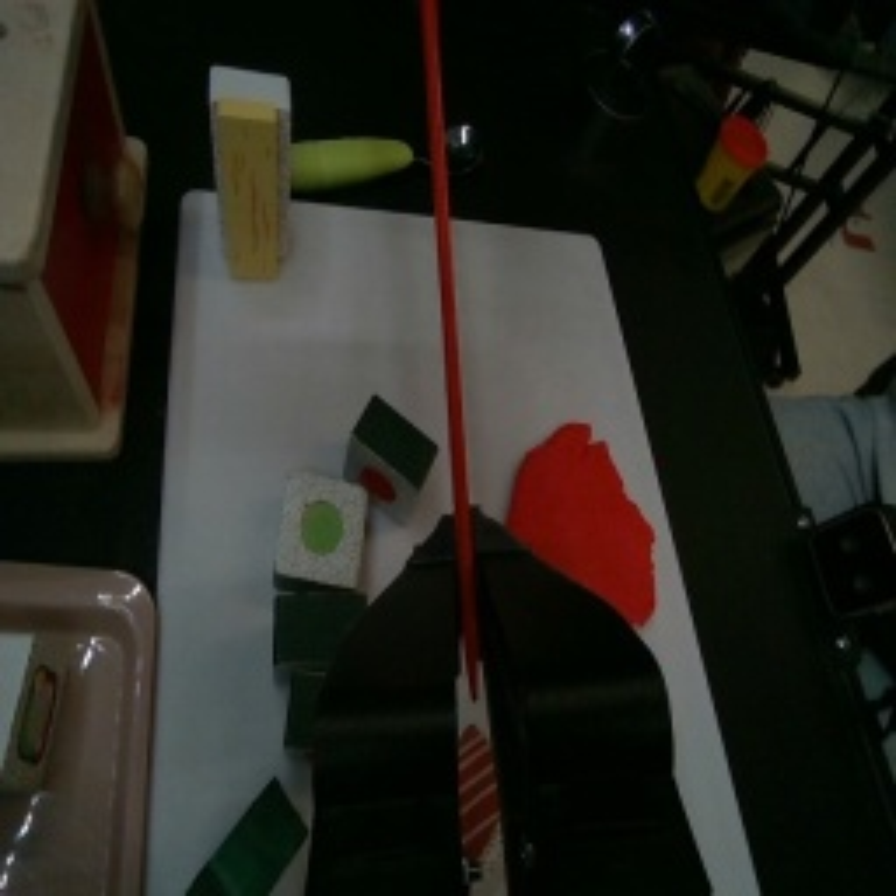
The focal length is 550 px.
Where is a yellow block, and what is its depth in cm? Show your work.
Pixel: (246, 131)
Edges: (220, 189), (279, 187)
Size in the image = √((279 − 220)² + (189 − 187)²) = 59 px
True size ≈ 2.8 cm
Distance = focal length × true size ÷ size in the image = 550 × 2.8 ÷ 59 = 26.1 cm
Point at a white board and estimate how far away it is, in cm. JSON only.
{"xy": [267, 379], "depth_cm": 28.8}
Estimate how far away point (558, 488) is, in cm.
30.5
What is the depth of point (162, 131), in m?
0.324
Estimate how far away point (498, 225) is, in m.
0.370
